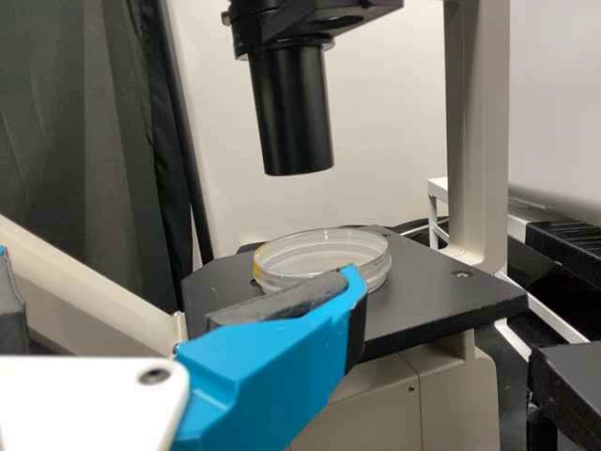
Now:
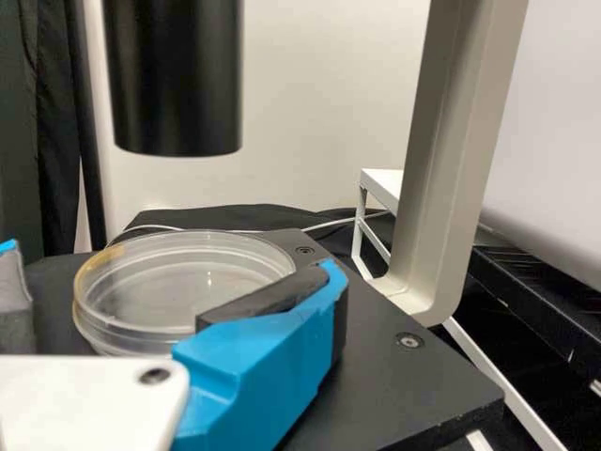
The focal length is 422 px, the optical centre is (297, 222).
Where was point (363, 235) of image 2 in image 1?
[438, 237]
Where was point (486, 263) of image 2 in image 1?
[541, 234]
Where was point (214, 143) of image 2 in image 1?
[317, 160]
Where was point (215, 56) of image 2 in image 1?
[313, 113]
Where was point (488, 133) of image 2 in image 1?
[501, 129]
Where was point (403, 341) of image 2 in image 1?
[457, 275]
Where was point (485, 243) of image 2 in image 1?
[539, 219]
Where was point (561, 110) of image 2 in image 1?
[577, 102]
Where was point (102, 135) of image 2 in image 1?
[207, 189]
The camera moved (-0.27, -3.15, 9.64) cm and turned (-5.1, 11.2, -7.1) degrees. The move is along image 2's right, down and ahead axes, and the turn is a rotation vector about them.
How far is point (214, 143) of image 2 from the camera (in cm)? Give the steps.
In image 1: (317, 160)
Lens distortion: small
Without the rotation = (317, 160) rotated by (5.1, -11.2, 7.1) degrees = (244, 118)
Shift in x = 244 - 214 = 30 px
Pixels from centre = 244 - 297 = -53 px
Depth = (focal length · move right - pixels from centre · move ahead) / shift = (422 · (-0.27) - (-53) · 9.64) / 30 = (-113.94 - (-510.92)) / 30 = 396.98 / 30 = 13.2 cm
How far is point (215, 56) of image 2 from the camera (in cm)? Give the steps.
In image 1: (313, 113)
Lens distortion: small
Without the rotation = (313, 113) rotated by (5.1, -11.2, 7.1) degrees = (246, 68)
Shift in x = 246 - 215 = 31 px
Pixels from centre = 246 - 297 = -51 px
Depth = (focal length · move right - pixels from centre · move ahead) / shift = (422 · (-0.27) - (-51) · 9.64) / 31 = (-113.94 - (-491.64)) / 31 = 377.7 / 31 = 12.2 cm
